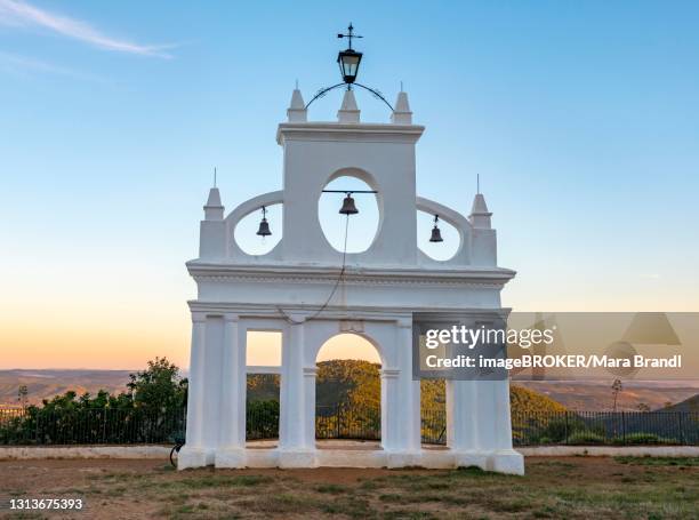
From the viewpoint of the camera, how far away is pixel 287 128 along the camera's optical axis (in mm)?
18188

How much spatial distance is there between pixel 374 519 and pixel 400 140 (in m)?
9.46

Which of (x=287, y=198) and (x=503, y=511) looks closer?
(x=503, y=511)

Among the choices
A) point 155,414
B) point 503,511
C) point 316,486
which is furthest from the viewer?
point 155,414

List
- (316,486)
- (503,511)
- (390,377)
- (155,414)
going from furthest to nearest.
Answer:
(155,414) → (390,377) → (316,486) → (503,511)

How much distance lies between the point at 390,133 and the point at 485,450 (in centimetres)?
732

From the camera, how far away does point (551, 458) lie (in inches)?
856

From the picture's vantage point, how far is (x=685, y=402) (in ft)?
116

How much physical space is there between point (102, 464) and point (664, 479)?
12558mm

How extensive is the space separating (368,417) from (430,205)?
8832 millimetres

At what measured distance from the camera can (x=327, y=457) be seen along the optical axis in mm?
17391

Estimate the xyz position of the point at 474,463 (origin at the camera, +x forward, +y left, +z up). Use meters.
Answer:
(17.50, -2.69, -4.37)

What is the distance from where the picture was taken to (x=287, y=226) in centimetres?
1806

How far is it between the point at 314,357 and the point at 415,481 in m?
3.72

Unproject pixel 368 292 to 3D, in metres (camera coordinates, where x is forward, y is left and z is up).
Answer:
(17.92, -0.41, -0.70)

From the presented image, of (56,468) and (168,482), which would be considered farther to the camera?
(56,468)

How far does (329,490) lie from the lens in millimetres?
14180

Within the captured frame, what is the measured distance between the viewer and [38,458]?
20.2 meters

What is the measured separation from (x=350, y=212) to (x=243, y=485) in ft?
21.1

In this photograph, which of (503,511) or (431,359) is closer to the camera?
(503,511)

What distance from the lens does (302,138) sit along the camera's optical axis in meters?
18.3

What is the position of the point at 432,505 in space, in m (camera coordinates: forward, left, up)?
(12.80, -1.30, -3.86)

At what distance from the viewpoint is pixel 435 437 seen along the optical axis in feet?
81.0
